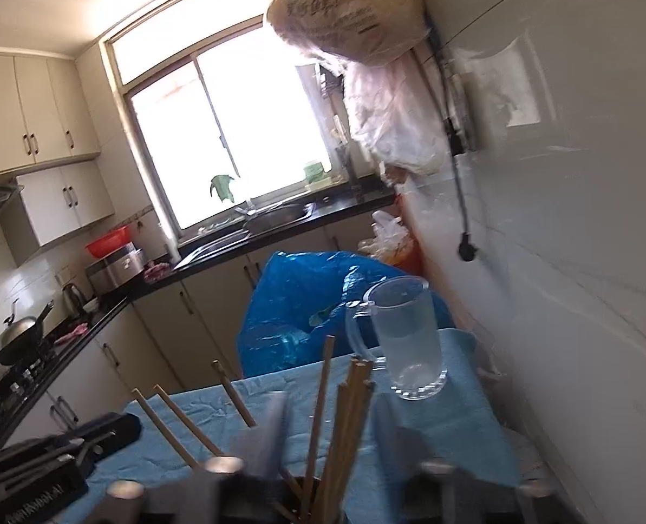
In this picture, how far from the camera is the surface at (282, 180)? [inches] 78.9
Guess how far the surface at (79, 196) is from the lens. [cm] 163.6
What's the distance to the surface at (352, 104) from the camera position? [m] 0.564
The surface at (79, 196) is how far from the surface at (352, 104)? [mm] 1897
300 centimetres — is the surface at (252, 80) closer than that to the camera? Yep
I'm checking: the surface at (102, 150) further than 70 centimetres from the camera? Yep
